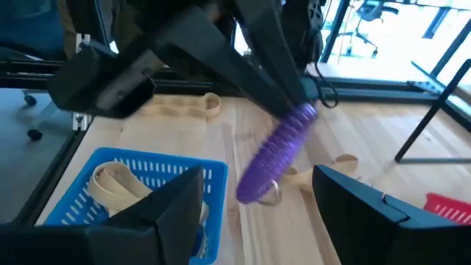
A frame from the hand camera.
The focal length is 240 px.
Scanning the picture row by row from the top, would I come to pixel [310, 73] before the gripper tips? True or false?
True.
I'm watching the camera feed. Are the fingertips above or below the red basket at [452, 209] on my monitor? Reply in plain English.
In the 2D image, the fingertips are above the red basket at [452, 209].
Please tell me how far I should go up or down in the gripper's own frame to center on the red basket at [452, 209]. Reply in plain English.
In gripper coordinates, the vertical correction needed to align with the red basket at [452, 209] is 12.9 cm down.
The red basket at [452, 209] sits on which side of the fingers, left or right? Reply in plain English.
To reach the red basket at [452, 209], the hand has to go right.
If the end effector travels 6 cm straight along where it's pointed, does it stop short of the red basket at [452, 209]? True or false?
true
